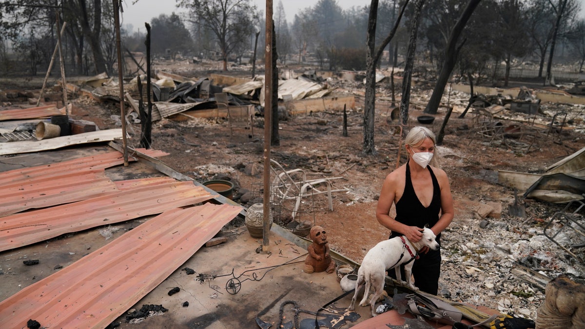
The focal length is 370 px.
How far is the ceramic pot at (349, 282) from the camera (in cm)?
335.4
